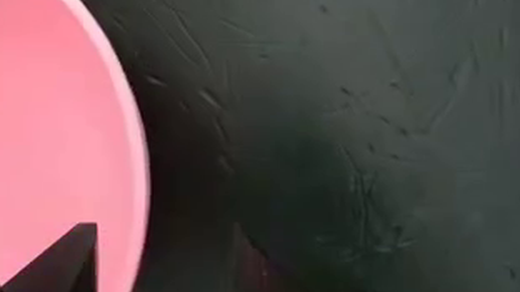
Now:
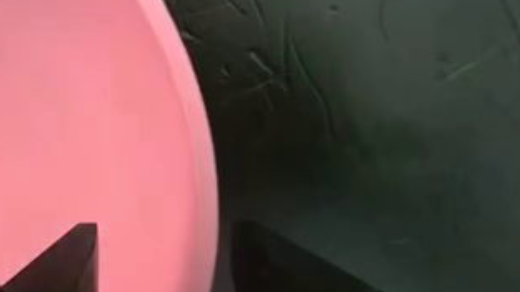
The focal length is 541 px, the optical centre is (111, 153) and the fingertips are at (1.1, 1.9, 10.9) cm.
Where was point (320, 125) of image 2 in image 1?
[259, 146]
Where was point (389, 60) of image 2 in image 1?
[307, 94]
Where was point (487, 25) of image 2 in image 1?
[376, 66]
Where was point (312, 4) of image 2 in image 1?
[246, 54]
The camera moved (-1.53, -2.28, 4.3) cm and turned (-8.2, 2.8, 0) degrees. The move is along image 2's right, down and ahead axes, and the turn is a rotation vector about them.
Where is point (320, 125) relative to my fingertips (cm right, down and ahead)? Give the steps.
Same point in image 1: (259, 146)
Lens distortion: small
Without the rotation = (259, 146) rotated by (8.2, -2.8, 0) degrees = (233, 68)
Shift in x = 233 - 320 = -87 px
Pixels from centre = 233 - 111 = 122 px
Depth = (focal length * move right - pixels from centre * move ahead) / shift = (541 * (-1.53) - 122 * 4.3) / (-87) = (-827.73 - 524.6) / (-87) = -1352.33 / (-87) = 15.5 cm
Right of the camera = (x - centre x) * depth / focal length = (320 - 111) * 15.5 / 541 = 6.0 cm
Down from the camera = (y - centre y) * depth / focal length = (125 - 153) * 15.5 / 541 = -0.8 cm
Offset = (right, down, depth) - fingertips = (6.0, -0.8, 15.5) - (1.1, 1.9, 10.9) = (4.9, -2.7, 4.6) cm
Between the fingers? no
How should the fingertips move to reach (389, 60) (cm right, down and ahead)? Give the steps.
Same point in image 1: (307, 94)
Lens distortion: small
Without the rotation = (307, 94) rotated by (8.2, -2.8, 0) degrees = (282, 16)
Shift in x = 282 - 389 = -107 px
Pixels from centre = 282 - 111 = 171 px
Depth = (focal length * move right - pixels from centre * move ahead) / shift = (541 * (-1.53) - 171 * 4.3) / (-107) = (-827.73 - 735.3) / (-107) = -1563.03 / (-107) = 14.6 cm
Right of the camera = (x - centre x) * depth / focal length = (389 - 111) * 14.6 / 541 = 7.5 cm
Down from the camera = (y - centre y) * depth / focal length = (60 - 153) * 14.6 / 541 = -2.5 cm
Offset = (right, down, depth) - fingertips = (7.5, -2.5, 14.6) - (1.1, 1.9, 10.9) = (6.4, -4.4, 3.7) cm
Between the fingers? no
